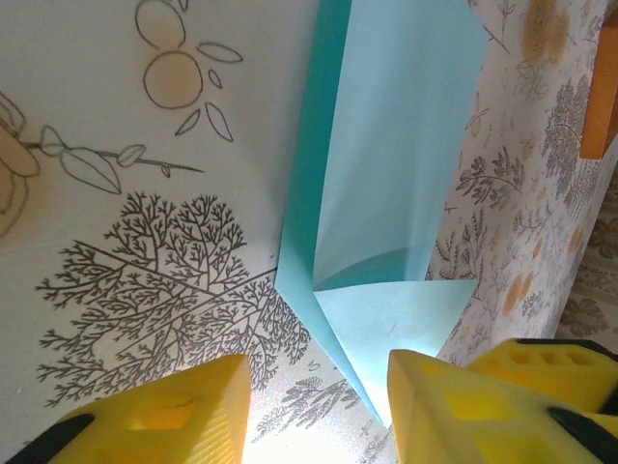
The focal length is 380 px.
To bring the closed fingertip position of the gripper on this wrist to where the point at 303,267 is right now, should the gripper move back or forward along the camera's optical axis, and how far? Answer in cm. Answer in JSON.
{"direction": "forward", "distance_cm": 2.7}

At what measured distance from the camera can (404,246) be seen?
15.9cm

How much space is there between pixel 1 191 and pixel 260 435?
109 mm

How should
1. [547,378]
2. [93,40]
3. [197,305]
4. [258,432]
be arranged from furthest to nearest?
[547,378]
[258,432]
[197,305]
[93,40]

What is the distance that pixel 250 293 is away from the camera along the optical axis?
0.356 feet

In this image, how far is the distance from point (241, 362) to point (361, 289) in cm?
5.9

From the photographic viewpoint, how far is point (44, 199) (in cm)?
6.7

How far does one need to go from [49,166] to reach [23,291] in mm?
23

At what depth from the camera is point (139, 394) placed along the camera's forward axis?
71 millimetres

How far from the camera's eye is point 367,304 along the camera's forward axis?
0.14m

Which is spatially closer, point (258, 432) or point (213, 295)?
point (213, 295)

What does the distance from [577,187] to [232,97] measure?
43.9cm

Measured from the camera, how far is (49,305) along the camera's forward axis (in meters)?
0.07

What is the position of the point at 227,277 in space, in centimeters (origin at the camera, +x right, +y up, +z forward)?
(-2.3, -1.2, 10.1)

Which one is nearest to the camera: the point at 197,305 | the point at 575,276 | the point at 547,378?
the point at 197,305

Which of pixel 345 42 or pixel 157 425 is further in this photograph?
pixel 345 42

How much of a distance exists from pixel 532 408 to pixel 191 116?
0.09 meters

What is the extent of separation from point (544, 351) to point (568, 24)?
204 mm

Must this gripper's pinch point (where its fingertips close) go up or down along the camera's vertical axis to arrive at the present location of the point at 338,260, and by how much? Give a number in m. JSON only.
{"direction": "up", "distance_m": 0.025}

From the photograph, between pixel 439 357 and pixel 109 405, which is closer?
pixel 109 405

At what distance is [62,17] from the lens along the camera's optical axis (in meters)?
0.06

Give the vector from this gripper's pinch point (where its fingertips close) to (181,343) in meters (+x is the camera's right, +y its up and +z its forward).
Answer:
(-0.035, 0.006, 0.002)

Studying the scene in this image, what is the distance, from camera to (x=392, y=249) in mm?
153

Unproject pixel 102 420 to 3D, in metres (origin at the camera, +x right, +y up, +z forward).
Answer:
(-0.035, -0.032, 0.063)

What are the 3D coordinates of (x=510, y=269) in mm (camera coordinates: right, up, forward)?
(158, -29, 299)

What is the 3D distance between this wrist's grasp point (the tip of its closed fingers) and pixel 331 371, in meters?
0.06

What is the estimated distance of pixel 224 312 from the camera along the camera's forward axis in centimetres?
10.4
